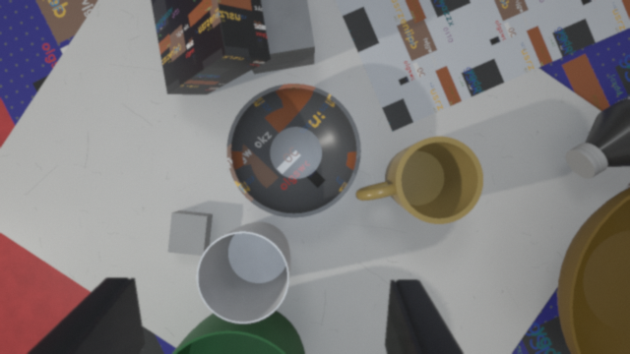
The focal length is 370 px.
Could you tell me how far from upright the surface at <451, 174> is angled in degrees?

4

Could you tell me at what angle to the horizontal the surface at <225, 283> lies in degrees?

86

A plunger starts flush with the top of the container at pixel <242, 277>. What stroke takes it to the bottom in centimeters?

8.0

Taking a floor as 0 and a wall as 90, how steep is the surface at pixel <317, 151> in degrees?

2

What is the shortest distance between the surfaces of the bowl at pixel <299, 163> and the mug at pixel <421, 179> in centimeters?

0.8

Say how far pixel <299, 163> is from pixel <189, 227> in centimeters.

11.9

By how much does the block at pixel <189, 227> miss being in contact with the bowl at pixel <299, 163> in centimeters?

4.6

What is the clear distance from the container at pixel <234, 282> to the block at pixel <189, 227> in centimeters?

1.8

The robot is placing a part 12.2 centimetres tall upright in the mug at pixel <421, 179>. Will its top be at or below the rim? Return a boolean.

false

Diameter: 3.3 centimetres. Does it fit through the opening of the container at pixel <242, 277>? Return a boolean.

true

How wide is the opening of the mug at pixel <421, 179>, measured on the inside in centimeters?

6.2

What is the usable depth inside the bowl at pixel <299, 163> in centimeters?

4.0

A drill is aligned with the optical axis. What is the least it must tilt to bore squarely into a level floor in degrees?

1

